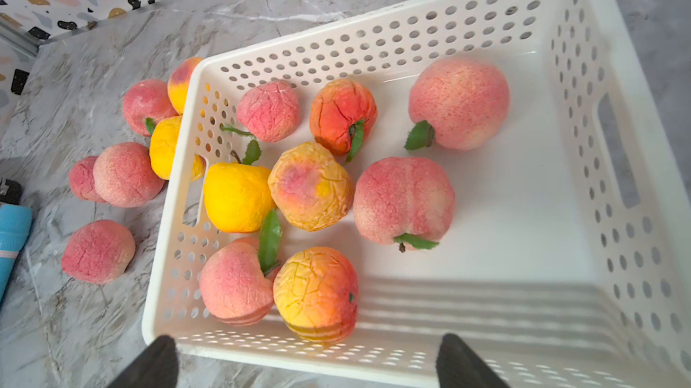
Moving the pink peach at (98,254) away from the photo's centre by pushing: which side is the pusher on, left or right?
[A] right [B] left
[A]

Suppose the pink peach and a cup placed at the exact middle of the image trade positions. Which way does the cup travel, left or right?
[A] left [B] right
[A]

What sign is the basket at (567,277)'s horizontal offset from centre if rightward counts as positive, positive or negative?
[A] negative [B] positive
[B]

